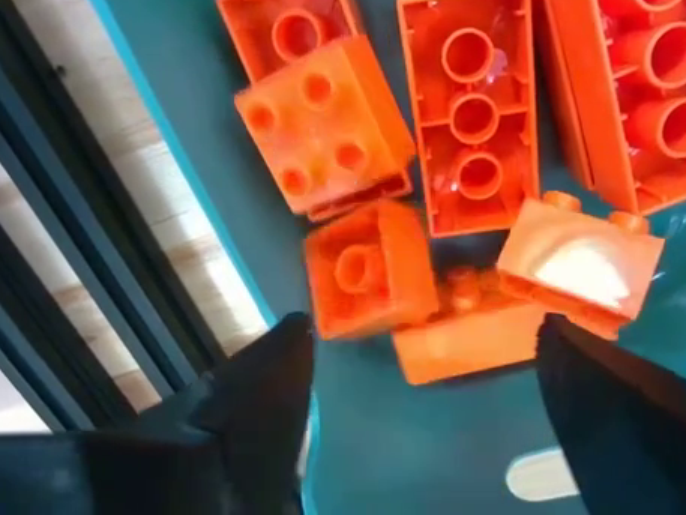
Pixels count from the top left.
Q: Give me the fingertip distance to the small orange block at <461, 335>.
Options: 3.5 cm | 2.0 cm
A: 3.5 cm
